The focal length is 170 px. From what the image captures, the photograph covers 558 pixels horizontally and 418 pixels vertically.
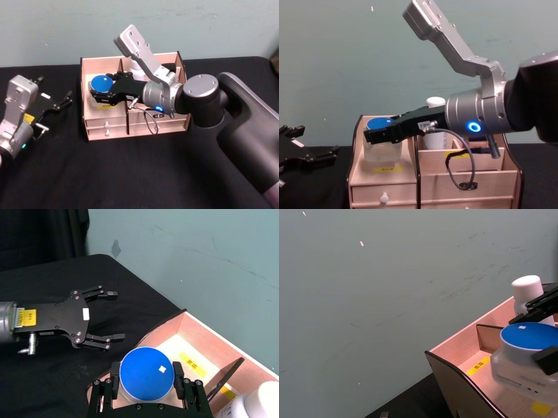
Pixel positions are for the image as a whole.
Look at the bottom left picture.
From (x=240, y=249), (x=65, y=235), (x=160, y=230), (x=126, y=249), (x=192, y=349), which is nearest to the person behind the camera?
(x=192, y=349)

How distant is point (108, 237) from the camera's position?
2.314ft

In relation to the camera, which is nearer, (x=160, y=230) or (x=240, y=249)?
(x=240, y=249)

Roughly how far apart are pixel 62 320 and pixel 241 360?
25.3cm

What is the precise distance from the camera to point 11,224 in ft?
2.195

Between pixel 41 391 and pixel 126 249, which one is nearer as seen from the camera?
pixel 41 391

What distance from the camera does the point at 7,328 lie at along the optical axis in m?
0.215

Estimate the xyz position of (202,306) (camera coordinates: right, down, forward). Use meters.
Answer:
(0.171, -0.020, 0.458)

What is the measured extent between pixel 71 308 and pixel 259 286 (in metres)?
0.349

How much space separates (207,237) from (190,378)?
30.3 centimetres

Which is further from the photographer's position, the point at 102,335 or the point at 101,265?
the point at 101,265

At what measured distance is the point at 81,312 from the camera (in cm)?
25.8

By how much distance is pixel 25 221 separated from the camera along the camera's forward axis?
0.700m

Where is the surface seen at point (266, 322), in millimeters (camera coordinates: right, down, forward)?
(260, 19, 346)

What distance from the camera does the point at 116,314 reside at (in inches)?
18.52

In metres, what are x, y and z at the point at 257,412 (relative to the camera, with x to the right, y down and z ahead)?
(0.093, 0.077, 0.133)

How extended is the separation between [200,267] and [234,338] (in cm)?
19.3

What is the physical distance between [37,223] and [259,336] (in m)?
0.910

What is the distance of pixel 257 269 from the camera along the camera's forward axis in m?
0.325

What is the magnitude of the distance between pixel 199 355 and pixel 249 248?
225mm

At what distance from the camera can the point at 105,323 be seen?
0.439 m

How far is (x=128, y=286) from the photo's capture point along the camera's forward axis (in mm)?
582

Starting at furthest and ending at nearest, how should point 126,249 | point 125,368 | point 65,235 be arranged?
point 65,235 → point 126,249 → point 125,368
